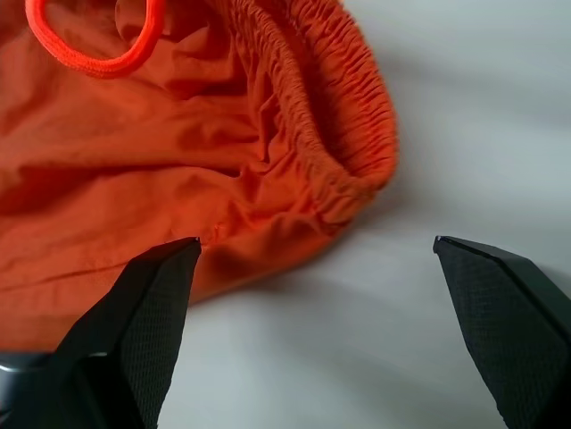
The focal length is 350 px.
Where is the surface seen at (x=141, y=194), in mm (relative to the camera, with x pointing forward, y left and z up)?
(145, 58, 8)

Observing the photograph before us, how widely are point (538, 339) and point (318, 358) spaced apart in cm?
6.3

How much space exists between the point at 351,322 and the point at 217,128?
0.092m

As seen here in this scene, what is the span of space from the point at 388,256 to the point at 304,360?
1.66 inches

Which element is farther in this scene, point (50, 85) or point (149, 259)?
point (50, 85)

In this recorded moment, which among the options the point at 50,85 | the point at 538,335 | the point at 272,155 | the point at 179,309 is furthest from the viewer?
the point at 50,85

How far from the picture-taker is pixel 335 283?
0.112 meters

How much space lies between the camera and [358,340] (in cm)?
10.8

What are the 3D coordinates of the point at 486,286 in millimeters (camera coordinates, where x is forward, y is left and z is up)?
(79, -46, -16)

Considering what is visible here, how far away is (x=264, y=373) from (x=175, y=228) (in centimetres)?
6.3

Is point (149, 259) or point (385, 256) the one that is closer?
point (149, 259)

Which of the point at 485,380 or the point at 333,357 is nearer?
the point at 485,380

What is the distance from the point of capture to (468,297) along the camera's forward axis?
3.38 inches

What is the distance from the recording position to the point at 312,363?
110mm

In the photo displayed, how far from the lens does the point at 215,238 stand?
0.121 metres

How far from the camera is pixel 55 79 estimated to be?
0.178 metres

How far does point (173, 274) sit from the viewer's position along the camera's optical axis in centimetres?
8.3

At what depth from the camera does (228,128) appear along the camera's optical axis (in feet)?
0.472

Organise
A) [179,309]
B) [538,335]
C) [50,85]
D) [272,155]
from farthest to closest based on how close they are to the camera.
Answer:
[50,85] > [272,155] > [179,309] > [538,335]

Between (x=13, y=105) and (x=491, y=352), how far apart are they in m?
0.244

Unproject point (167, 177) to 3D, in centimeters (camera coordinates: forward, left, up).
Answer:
(14.5, 4.7, 1.5)

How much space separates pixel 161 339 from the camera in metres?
0.075

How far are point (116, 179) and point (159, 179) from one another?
0.067 ft
